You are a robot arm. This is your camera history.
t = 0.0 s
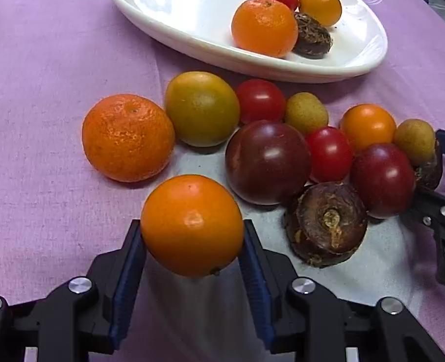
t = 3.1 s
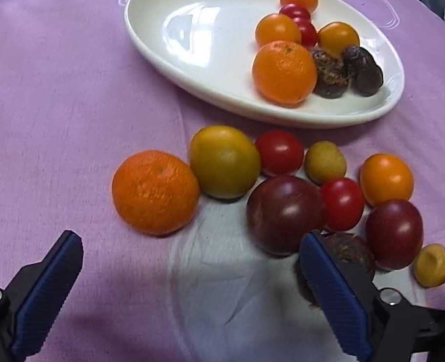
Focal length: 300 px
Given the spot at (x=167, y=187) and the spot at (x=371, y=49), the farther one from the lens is the spot at (x=371, y=49).
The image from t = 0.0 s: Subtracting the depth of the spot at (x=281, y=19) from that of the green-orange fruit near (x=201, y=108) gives -0.03 metres.
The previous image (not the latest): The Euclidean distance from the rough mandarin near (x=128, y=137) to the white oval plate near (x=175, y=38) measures 0.07 metres.
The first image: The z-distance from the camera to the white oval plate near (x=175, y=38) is 0.15 metres.
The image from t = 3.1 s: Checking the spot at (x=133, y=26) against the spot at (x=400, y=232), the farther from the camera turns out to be the spot at (x=133, y=26).
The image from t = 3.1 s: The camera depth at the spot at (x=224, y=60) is 0.23 metres.
